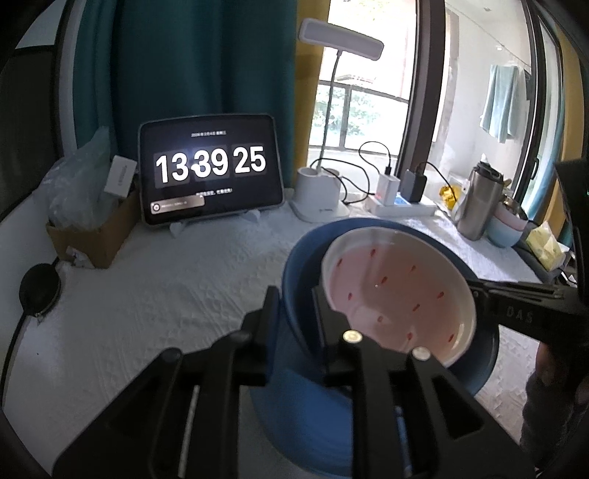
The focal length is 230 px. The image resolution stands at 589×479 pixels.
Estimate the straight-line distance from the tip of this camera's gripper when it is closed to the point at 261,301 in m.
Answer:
0.12

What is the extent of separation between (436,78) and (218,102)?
1.894 ft

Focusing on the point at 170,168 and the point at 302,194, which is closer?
the point at 170,168

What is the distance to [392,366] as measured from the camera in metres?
0.06

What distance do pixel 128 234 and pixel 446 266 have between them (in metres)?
0.42

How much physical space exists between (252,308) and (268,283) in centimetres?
4.3

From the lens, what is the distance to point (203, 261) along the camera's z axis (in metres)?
0.28

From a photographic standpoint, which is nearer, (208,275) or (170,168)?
(208,275)

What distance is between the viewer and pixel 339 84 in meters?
1.62

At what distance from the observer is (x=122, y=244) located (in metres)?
0.28

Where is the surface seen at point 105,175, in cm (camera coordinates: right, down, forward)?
(-26.1, -8.7, 22.4)

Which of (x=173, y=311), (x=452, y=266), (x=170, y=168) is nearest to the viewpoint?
(x=452, y=266)

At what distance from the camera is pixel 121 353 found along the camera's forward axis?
154 mm

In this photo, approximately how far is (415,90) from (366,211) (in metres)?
0.42

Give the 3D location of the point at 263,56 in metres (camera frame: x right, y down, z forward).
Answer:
(-0.050, -0.311, 0.294)

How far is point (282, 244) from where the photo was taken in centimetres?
33.1

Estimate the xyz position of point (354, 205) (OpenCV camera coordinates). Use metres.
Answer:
(0.133, -0.069, 0.468)

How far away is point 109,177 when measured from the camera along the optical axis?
0.22 m

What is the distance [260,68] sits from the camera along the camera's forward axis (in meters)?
0.31

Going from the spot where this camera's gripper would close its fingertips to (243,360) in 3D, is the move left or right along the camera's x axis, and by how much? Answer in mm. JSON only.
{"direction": "left", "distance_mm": 17}

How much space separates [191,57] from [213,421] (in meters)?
0.46

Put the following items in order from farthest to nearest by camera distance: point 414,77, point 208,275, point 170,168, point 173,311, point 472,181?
point 414,77 > point 472,181 > point 170,168 > point 208,275 > point 173,311

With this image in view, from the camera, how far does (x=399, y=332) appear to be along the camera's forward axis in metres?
0.16

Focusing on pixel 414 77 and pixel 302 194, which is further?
pixel 414 77

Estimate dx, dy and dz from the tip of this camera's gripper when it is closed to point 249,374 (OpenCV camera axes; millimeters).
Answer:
(-14, 11, -65)

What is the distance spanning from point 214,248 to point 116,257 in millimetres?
158

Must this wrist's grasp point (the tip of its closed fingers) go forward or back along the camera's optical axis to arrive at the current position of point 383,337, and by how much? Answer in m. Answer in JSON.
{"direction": "forward", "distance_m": 0.027}
